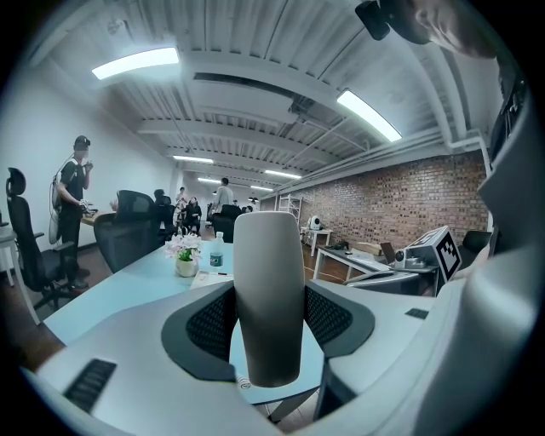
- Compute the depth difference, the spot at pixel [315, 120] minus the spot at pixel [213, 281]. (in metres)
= 1.44
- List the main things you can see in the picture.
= There are desks, office chairs, a potted flower, a bottle, several people, a brick wall and ceiling lights.
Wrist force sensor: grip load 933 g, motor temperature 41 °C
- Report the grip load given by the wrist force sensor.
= The grip load is 933 g.
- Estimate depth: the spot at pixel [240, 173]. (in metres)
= 5.24
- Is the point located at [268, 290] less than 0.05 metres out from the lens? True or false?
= false
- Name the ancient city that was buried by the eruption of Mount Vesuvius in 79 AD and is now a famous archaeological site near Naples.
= The city was Pompeii.
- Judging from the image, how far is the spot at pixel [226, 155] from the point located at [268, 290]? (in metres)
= 4.80
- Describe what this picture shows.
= A fisheye view looks past pale gripper parts into an open office with people, desks and chairs, with a brick wall on the right and a white wall on the left.
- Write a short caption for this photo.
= Wide-angle view of a busy office
